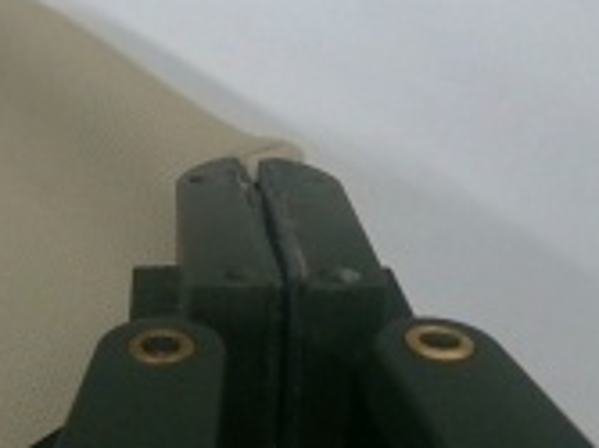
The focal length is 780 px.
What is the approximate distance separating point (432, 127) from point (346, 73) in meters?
0.02

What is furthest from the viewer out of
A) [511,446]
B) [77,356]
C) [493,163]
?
[493,163]

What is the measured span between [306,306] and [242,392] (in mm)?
12

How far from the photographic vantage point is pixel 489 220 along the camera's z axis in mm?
132

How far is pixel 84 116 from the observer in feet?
0.42

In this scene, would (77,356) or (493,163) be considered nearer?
(77,356)

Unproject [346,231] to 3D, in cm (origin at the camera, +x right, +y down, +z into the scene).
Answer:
(0.5, 0.1, 9.2)

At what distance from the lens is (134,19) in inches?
6.01

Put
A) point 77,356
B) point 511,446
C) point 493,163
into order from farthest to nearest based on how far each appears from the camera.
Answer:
point 493,163
point 77,356
point 511,446

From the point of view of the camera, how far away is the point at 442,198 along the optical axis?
0.13 metres

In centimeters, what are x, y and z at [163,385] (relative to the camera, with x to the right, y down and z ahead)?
(-1.2, 1.4, 6.7)

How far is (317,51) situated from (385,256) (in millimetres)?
43

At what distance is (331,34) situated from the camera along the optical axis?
0.491 ft

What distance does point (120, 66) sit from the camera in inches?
5.18

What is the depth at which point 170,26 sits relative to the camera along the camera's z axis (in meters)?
0.15

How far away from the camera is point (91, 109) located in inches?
5.05

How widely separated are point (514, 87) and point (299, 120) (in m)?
0.04

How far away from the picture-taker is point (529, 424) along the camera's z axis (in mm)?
65

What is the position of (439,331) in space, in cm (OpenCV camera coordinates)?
(1.3, 1.0, 7.8)

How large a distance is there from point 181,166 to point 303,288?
0.05 m

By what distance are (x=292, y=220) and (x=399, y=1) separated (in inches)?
2.92

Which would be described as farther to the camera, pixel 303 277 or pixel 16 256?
pixel 16 256

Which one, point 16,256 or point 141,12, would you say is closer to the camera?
point 16,256
